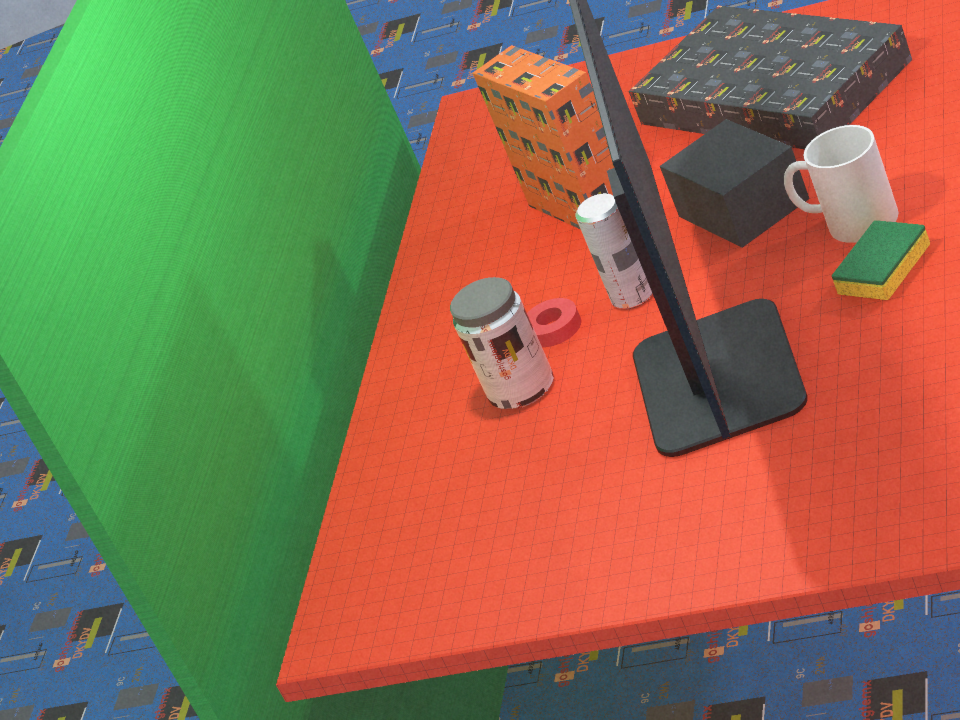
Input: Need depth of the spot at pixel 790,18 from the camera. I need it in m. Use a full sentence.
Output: The scene depth at the spot at pixel 790,18 is 3.18 m.
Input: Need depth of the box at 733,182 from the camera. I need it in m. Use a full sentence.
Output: The scene depth at the box at 733,182 is 2.88 m.
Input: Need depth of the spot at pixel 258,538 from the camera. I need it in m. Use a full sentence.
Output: The scene depth at the spot at pixel 258,538 is 2.80 m.
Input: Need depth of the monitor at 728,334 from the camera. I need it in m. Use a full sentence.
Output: The scene depth at the monitor at 728,334 is 2.77 m.
